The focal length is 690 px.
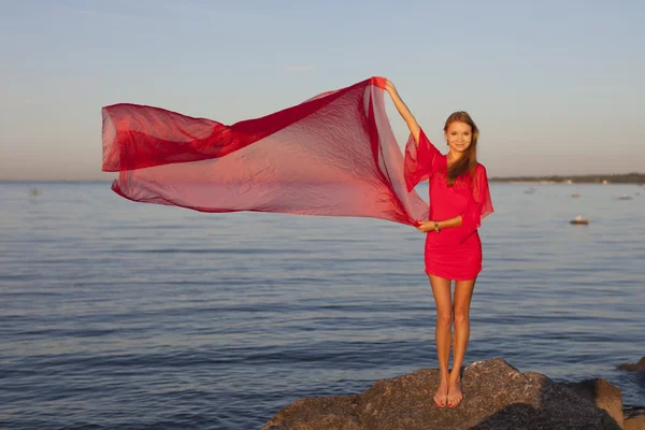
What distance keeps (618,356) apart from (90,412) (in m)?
11.6

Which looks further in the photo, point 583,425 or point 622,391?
point 622,391

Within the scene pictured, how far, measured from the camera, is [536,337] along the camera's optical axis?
17.8 m

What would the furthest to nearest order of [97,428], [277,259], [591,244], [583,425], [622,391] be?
[591,244]
[277,259]
[622,391]
[97,428]
[583,425]

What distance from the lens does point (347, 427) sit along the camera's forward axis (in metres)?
7.37

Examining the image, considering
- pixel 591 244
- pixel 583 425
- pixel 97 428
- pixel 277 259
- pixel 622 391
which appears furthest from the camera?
pixel 591 244

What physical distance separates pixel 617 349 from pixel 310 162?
11.9 meters

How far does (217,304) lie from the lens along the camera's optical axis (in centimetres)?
2219

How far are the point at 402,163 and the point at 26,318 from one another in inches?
622

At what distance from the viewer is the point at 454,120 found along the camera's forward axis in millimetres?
7078

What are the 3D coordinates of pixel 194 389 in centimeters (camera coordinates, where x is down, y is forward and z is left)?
(325, 1280, 239)

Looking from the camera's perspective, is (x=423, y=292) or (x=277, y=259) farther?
(x=277, y=259)

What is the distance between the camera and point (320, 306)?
71.8 ft

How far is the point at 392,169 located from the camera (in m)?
7.64

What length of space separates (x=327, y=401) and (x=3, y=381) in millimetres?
8236

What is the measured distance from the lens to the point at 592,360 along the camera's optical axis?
1555 centimetres

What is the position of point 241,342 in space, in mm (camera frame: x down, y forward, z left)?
(3098, 16750, 1974)

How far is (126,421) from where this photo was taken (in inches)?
439

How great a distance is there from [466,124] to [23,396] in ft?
31.7

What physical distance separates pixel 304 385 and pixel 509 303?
11.6 m

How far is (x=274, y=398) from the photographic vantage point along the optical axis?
12.4m

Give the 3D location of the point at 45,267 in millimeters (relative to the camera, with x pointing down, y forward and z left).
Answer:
(2422, 32000, 12860)
